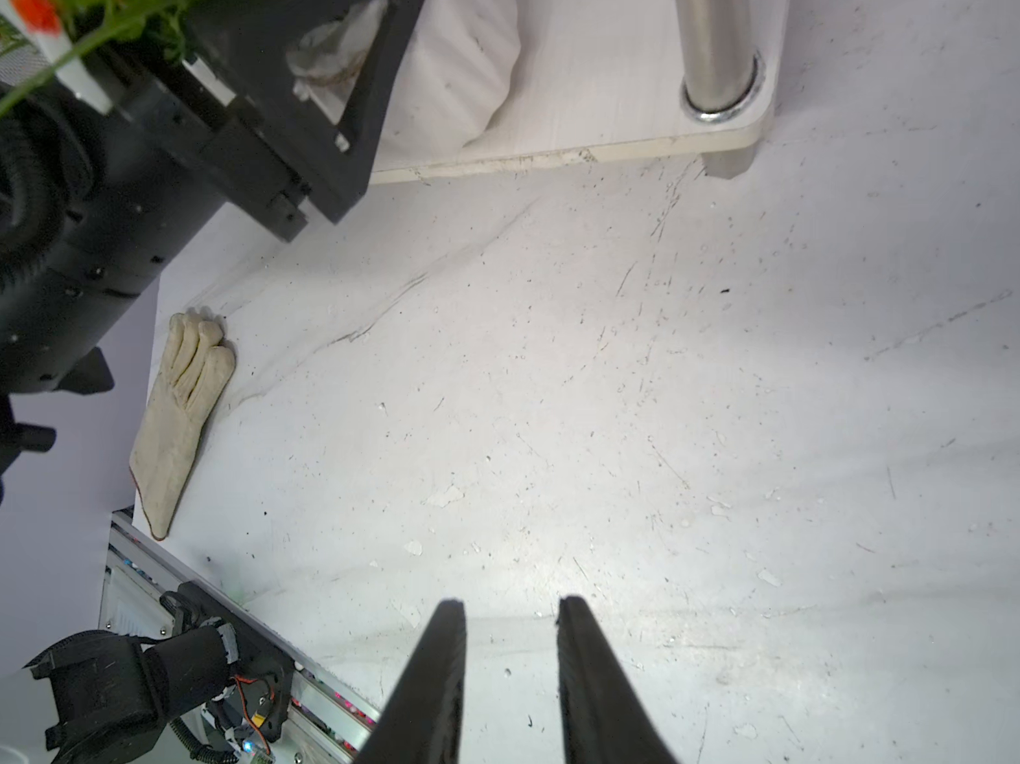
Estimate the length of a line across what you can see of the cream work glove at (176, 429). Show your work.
Actual size ≈ 25.3 cm
Endpoints: (149, 526), (208, 321)
Size in pixels = √((208 - 149)² + (526 - 321)²) = 213 px
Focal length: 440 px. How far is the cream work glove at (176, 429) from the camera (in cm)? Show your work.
Depth = focal length × actual size / size in pixels = 440 × 25.3 / 213 = 52.3 cm
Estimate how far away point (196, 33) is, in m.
0.117
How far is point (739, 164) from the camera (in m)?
0.229
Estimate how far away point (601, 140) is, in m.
0.207
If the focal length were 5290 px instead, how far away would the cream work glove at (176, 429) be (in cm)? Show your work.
Depth = focal length × actual size / size in pixels = 5290 × 25.3 / 213 = 628.3 cm
